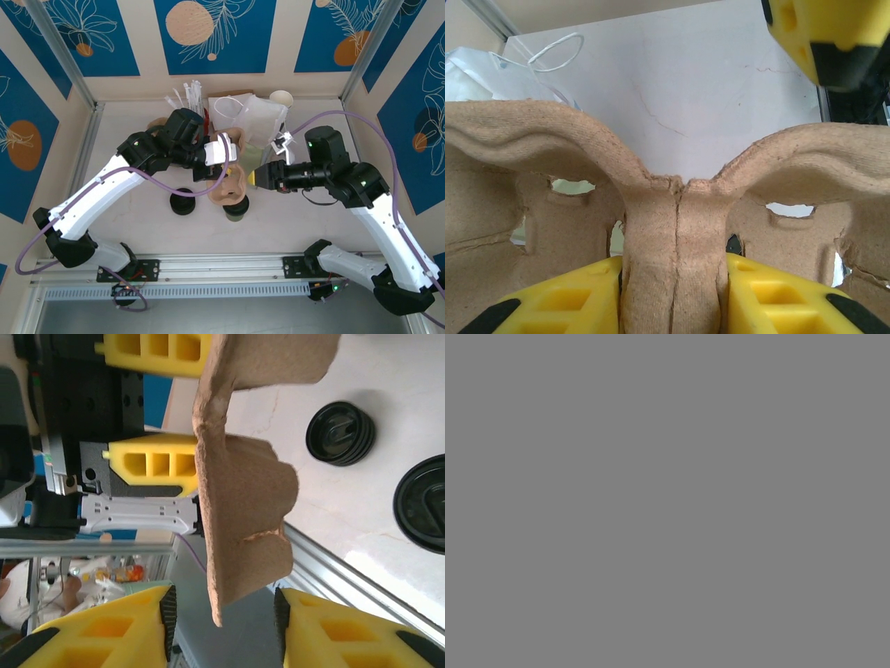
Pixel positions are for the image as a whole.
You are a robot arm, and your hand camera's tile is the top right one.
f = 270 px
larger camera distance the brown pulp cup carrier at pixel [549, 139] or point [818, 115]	point [818, 115]
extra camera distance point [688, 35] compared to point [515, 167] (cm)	47.5
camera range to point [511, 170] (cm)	10.1
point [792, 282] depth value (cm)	7.0
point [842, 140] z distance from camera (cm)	7.0
